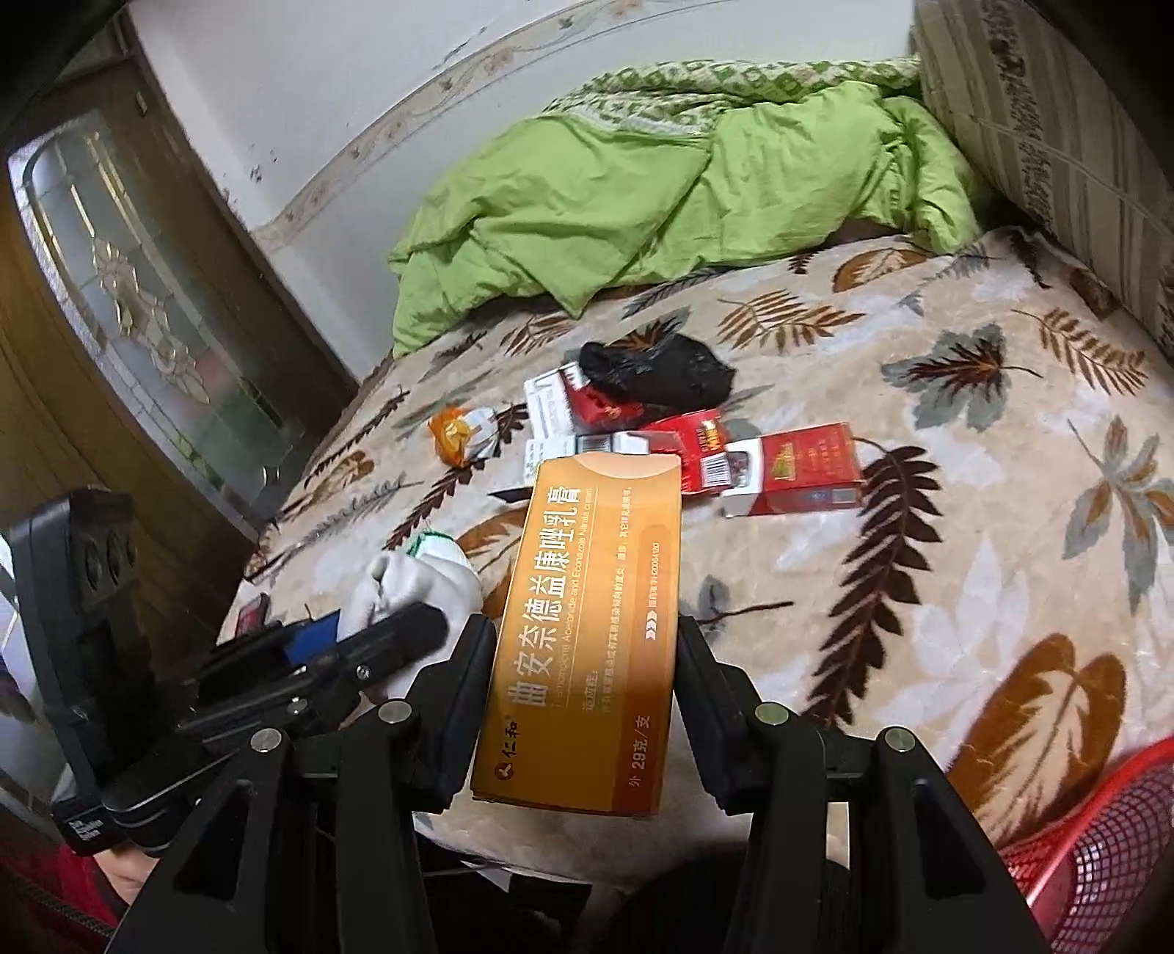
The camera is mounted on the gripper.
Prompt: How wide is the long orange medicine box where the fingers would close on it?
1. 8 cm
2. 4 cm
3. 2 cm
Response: 2

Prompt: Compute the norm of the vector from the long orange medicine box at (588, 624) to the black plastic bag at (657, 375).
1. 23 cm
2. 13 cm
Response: 1

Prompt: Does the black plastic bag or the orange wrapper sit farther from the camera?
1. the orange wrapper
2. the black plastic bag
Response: 1

